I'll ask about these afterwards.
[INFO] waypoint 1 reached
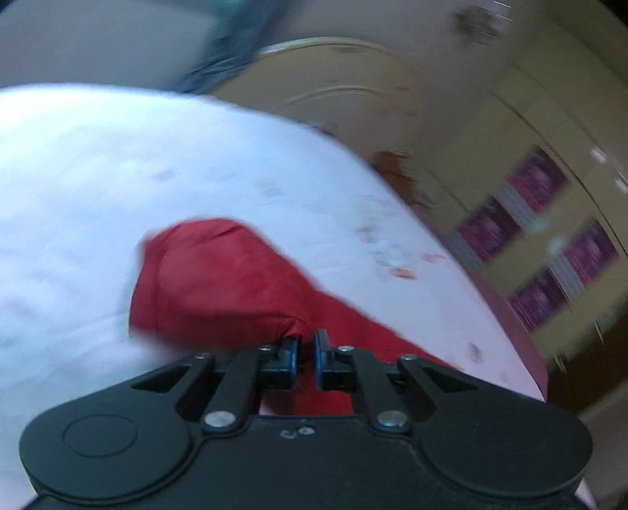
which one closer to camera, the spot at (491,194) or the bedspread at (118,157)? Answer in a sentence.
The bedspread at (118,157) is closest.

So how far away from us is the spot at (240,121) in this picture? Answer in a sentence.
I'd say 41.8 cm.

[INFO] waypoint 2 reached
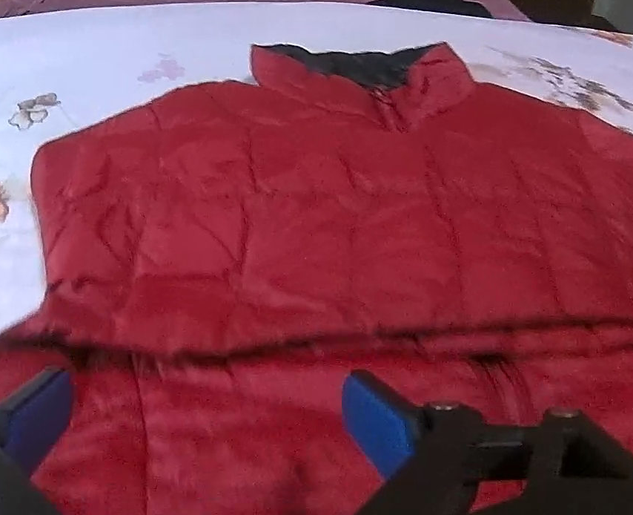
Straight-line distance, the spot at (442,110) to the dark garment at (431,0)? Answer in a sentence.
They're about 84.6 cm apart.

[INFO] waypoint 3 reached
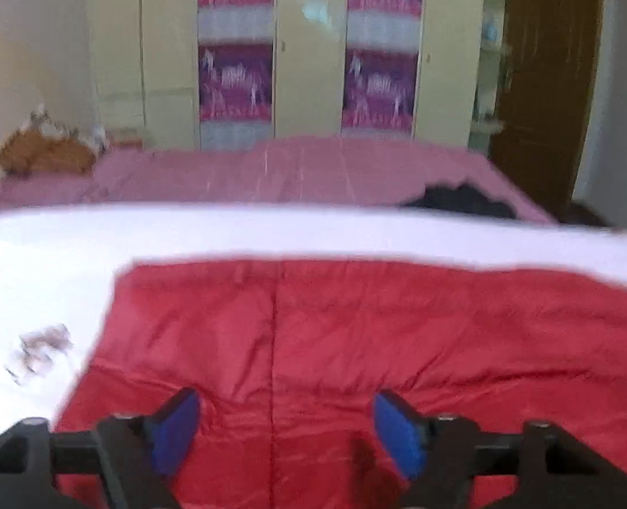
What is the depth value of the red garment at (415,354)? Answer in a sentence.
Its depth is about 20.4 cm.

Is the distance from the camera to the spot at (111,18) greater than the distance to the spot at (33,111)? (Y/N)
Y.

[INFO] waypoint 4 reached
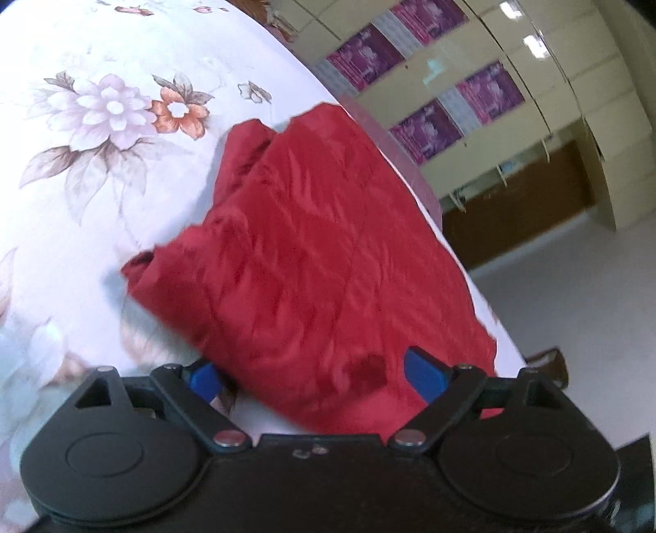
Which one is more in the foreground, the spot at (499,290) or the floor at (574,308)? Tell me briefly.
Going with the floor at (574,308).

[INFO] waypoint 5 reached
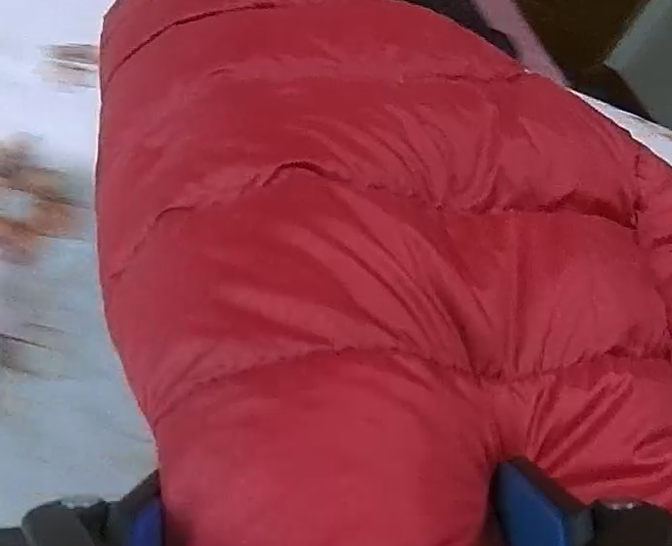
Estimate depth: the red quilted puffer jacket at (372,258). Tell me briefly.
15.0 cm or so.

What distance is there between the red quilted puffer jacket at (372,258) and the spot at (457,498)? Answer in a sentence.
It's about 5.1 cm.

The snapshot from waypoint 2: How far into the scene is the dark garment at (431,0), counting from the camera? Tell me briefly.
Close to 109.8 cm.

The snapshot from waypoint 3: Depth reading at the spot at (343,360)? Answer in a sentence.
The camera is 19.7 cm from the spot at (343,360).

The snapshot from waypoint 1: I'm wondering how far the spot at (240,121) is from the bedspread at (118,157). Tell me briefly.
Around 24.0 cm.

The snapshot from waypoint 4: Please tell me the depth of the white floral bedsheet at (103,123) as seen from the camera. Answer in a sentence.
The depth is 12.7 cm.

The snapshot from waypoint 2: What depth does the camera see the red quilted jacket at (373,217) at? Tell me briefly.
Close to 28.1 cm.

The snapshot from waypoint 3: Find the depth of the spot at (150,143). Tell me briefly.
Somewhere near 207.1 cm.

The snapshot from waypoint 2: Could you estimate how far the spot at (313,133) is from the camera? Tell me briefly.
33.8 cm from the camera.

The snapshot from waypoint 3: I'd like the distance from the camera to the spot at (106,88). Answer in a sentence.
It's roughly 190.8 cm from the lens.

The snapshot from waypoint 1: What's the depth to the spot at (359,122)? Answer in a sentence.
The camera is 116.4 cm from the spot at (359,122).

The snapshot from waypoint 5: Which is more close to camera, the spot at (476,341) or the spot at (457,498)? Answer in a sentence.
The spot at (457,498) is nearer.

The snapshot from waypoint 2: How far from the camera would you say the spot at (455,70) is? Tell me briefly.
Roughly 42.5 cm from the viewpoint.

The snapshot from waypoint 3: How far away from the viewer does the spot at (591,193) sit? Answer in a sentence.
The camera is 280.5 cm from the spot at (591,193).

